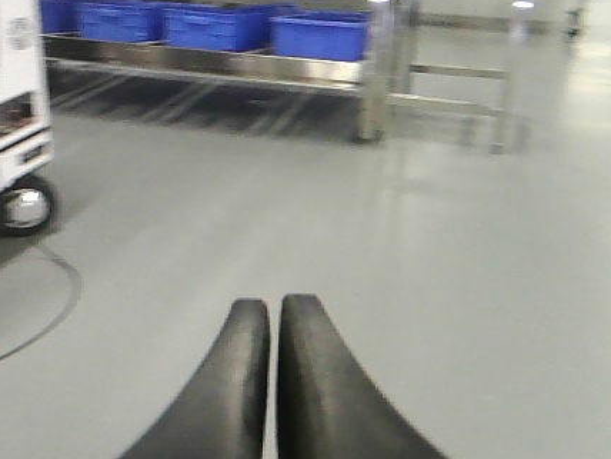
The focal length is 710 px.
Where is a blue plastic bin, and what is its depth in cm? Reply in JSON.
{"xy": [301, 35], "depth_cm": 274.6}
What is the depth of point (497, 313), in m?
1.798
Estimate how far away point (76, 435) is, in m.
1.402
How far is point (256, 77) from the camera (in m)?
2.864
